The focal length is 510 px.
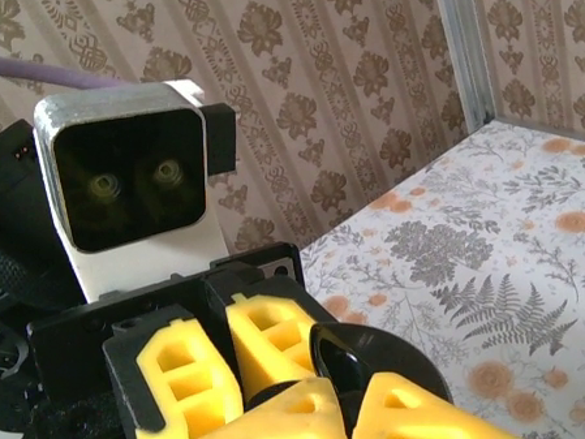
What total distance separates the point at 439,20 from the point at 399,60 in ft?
0.331

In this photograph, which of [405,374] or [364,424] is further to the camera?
[405,374]

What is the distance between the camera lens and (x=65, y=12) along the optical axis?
0.601m

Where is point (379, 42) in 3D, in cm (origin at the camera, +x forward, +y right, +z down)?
(78.3, 13.7, -27.8)

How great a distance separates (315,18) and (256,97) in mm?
143

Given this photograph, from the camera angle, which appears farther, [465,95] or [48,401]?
[465,95]

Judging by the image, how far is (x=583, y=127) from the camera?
0.734 metres

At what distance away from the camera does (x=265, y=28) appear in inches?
27.61

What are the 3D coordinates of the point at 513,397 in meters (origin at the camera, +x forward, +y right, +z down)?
(0.434, 0.196, 0.158)

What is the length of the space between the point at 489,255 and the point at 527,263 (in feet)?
0.155

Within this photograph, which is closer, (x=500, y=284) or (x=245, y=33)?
(x=500, y=284)

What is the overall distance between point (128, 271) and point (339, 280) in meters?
0.504

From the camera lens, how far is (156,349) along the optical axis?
139mm

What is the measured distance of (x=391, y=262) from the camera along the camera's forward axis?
25.57 inches

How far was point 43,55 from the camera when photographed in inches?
23.87

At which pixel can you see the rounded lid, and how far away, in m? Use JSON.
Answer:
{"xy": [370, 358], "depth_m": 0.105}

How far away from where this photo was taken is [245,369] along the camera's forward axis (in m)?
0.147

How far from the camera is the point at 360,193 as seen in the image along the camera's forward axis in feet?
2.822
